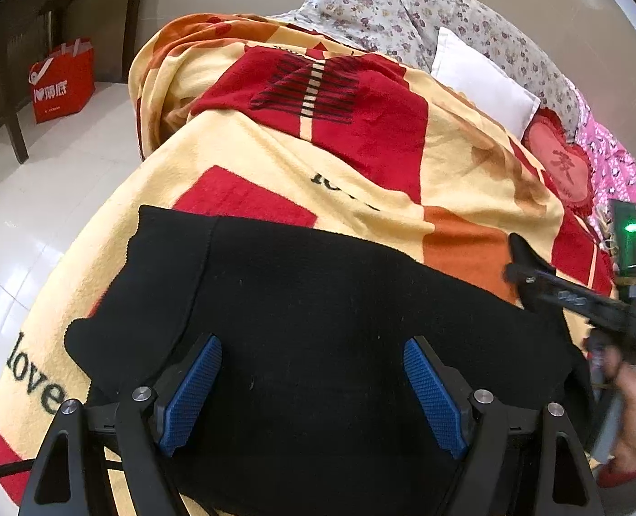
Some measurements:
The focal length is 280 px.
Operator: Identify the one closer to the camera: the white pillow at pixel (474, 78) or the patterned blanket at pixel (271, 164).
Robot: the patterned blanket
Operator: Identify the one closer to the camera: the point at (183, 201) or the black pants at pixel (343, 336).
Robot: the black pants at pixel (343, 336)
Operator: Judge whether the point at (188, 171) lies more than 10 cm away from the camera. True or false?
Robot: true
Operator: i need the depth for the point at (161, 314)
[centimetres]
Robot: about 11.6 cm
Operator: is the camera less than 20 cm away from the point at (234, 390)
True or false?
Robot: true
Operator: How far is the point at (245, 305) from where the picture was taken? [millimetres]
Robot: about 127 mm
